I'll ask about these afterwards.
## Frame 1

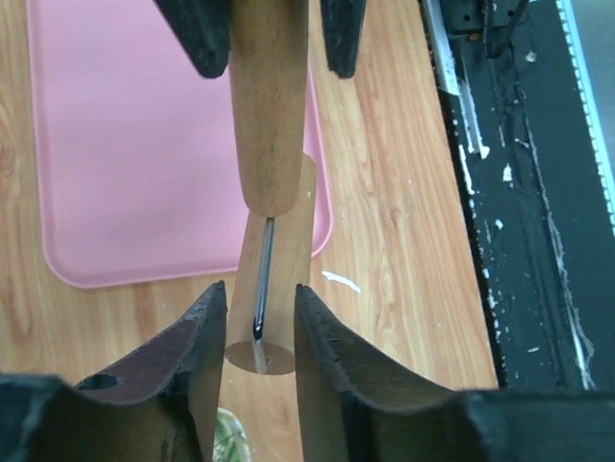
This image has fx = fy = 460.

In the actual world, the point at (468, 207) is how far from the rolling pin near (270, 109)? 11.9 inches
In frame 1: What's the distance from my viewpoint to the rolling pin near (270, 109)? 5.1 inches
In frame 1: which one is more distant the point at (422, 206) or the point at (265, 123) the point at (422, 206)
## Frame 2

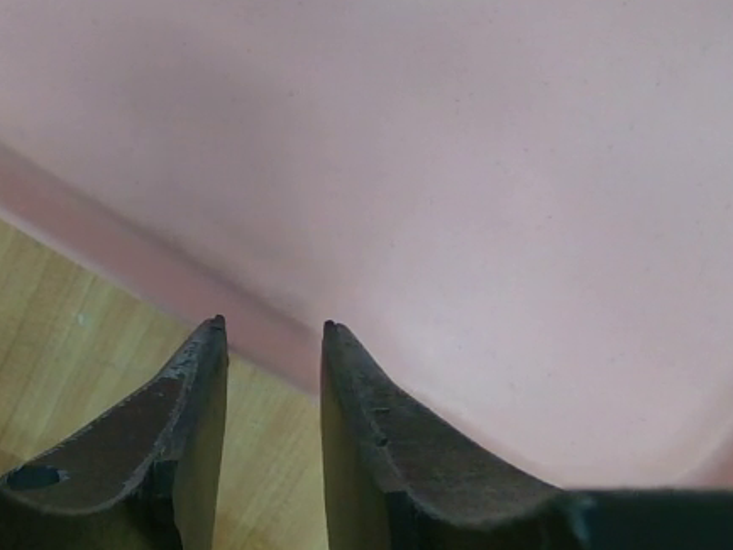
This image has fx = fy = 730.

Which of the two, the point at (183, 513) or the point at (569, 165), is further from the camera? the point at (569, 165)
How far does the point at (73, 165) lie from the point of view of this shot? 6.0 inches
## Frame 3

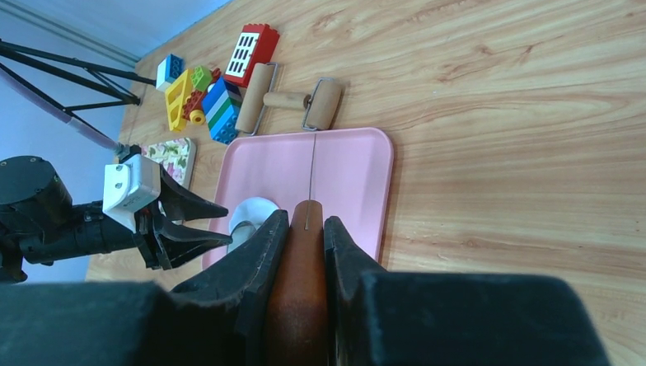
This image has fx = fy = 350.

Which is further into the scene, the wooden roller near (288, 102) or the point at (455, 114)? the wooden roller near (288, 102)
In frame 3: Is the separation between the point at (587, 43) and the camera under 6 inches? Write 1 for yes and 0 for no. 0
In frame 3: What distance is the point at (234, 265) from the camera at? 3.3 inches
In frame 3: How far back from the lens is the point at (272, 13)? 23.3 inches
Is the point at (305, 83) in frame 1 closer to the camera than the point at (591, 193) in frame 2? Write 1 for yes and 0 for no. 1
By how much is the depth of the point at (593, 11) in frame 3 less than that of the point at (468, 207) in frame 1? 4.6 inches
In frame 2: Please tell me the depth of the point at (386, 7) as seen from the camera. 5.9 inches
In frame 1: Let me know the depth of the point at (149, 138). 14.1 inches
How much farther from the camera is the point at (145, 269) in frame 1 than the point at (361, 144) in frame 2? 7.3 inches
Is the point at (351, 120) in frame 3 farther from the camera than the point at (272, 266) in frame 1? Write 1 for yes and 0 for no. 1
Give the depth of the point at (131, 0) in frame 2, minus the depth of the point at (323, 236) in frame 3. 1.2 inches
